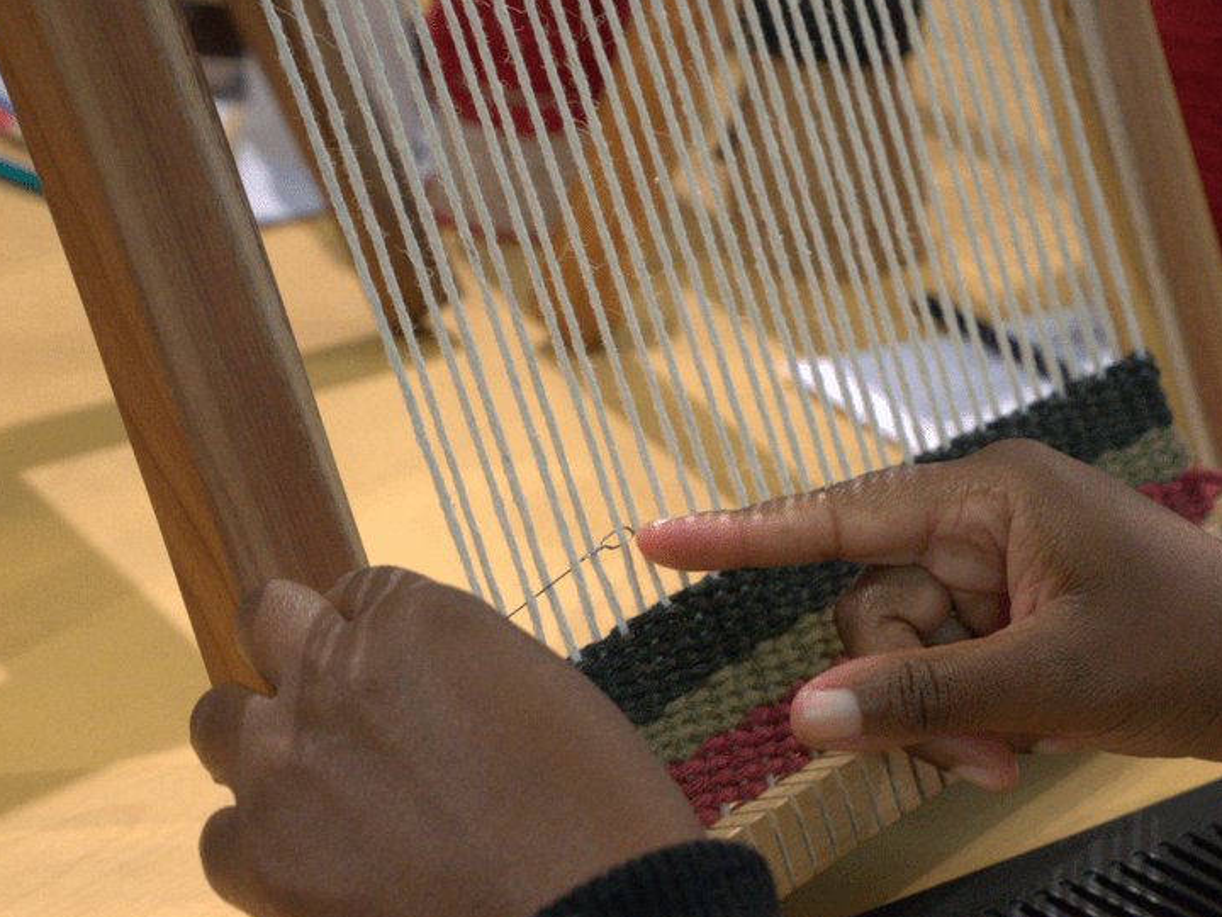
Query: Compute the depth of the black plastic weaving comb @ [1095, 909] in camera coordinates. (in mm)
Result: Roughly 733 millimeters.
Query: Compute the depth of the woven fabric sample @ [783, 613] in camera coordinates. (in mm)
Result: Roughly 711 millimeters.
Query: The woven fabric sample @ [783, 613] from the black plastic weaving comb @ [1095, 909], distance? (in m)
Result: Roughly 0.116 meters.
